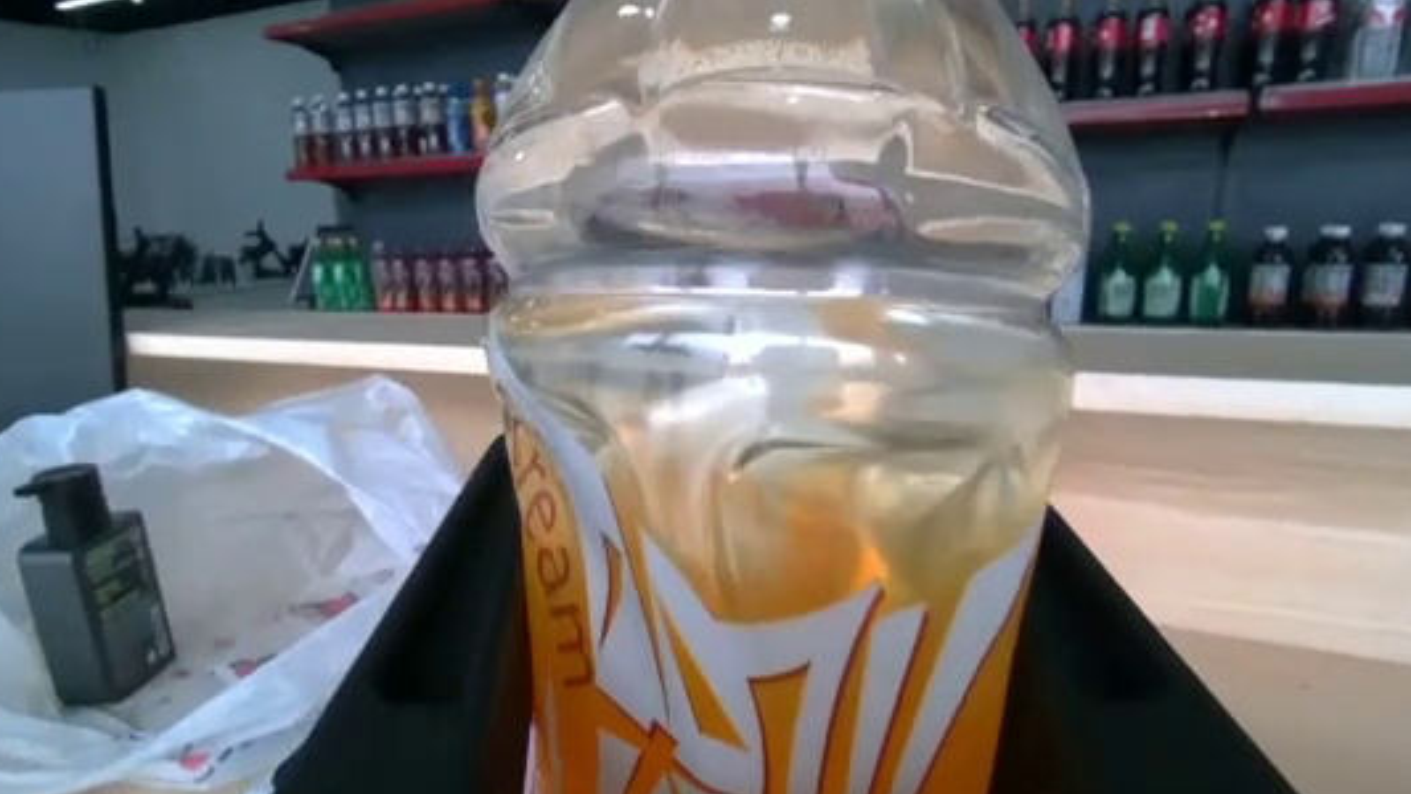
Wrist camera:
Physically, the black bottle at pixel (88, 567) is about 14.7 centimetres in length.
